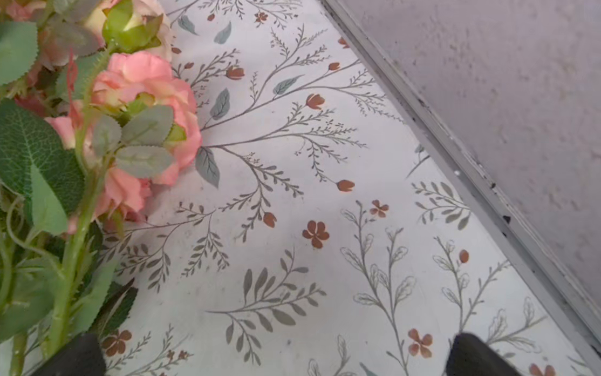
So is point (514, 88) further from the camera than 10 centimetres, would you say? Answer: yes
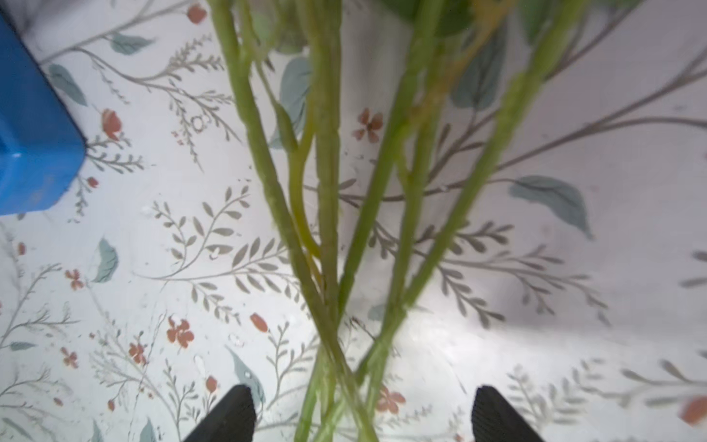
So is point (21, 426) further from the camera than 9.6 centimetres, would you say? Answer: yes
